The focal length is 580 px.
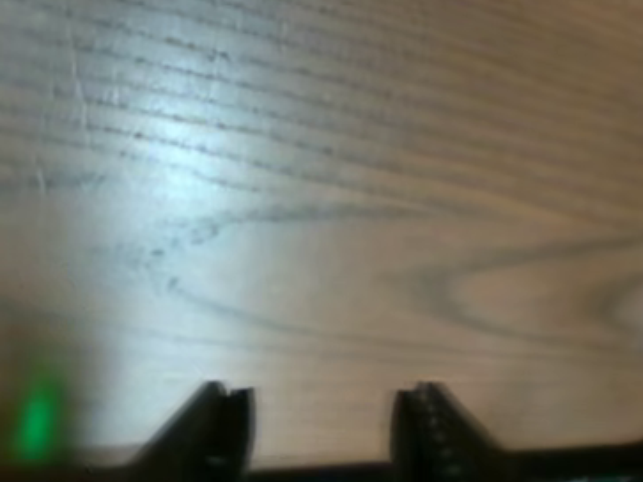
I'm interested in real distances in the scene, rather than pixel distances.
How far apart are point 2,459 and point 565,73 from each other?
0.911 ft

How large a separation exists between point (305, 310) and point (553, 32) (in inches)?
5.18

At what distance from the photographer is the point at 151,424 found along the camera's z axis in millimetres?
265

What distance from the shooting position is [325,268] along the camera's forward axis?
0.211 metres

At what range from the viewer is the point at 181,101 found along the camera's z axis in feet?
0.492

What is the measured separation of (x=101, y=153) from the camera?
156 mm

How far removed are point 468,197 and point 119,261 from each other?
0.120m

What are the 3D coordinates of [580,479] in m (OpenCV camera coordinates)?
(0.177, 0.163, 0.400)

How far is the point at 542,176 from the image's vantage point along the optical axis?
20.0cm

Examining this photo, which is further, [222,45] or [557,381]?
[557,381]

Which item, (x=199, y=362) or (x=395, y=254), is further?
(x=199, y=362)

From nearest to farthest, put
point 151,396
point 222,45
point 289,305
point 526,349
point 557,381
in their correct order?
point 222,45
point 289,305
point 151,396
point 526,349
point 557,381

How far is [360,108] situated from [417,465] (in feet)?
0.346

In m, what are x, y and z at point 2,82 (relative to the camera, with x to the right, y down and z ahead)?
(-0.077, -0.038, 0.136)

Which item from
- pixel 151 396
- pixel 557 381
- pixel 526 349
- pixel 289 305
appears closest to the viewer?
pixel 289 305

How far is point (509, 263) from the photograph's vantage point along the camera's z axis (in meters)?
0.234

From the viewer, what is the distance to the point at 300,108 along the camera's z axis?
15.9cm

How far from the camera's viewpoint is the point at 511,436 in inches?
14.46

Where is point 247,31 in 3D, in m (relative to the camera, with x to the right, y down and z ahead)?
(-0.018, -0.052, 0.139)

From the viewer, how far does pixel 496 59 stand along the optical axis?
0.161 m

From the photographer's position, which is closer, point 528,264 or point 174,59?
point 174,59

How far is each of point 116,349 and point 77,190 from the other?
0.080 metres
